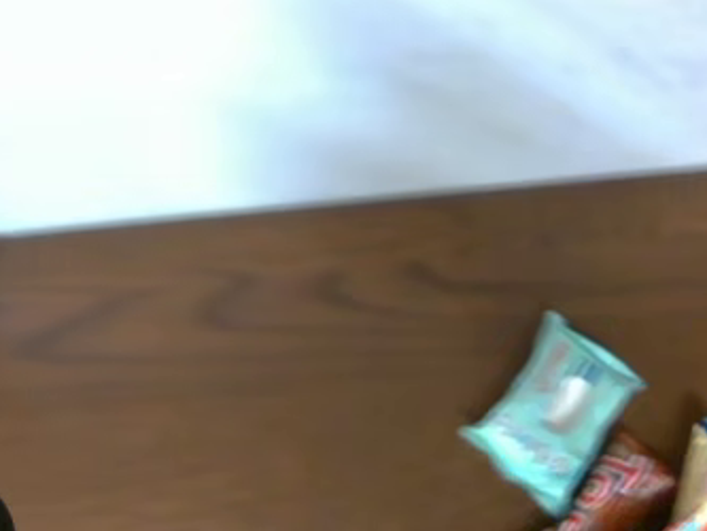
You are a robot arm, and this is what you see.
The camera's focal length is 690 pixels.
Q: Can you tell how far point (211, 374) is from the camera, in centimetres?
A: Around 52.2 centimetres
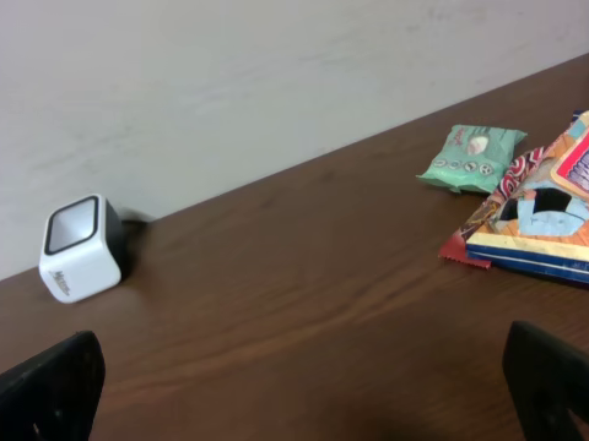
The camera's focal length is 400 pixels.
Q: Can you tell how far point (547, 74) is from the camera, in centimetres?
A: Around 57.4 centimetres
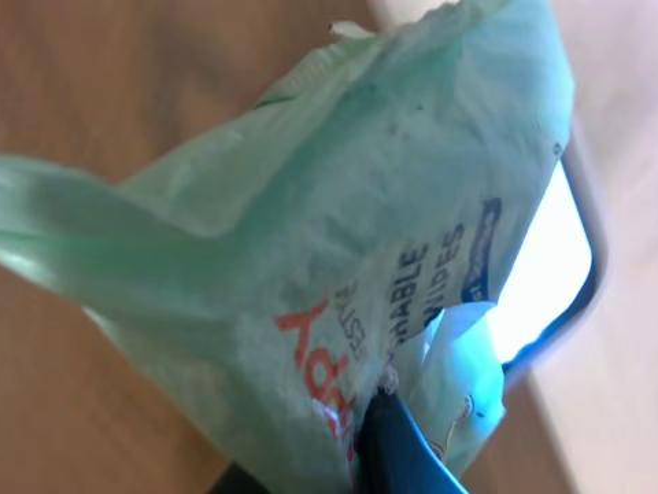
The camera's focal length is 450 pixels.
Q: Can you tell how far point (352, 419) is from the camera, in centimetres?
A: Around 6.9 centimetres
